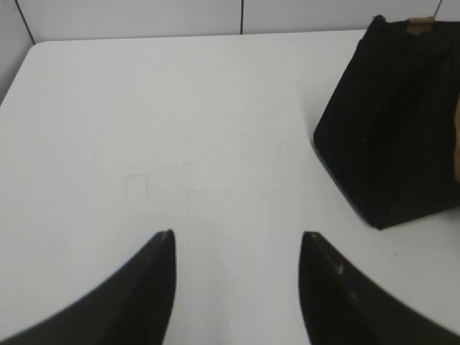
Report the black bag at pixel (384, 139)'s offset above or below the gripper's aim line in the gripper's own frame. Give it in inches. Down 1.6 inches.
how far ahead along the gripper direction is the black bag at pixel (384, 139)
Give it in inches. 10.2 inches.
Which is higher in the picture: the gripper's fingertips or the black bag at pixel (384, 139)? The black bag at pixel (384, 139).
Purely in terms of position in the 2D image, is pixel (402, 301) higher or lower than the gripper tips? Lower.
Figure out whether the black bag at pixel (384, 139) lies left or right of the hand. Right.
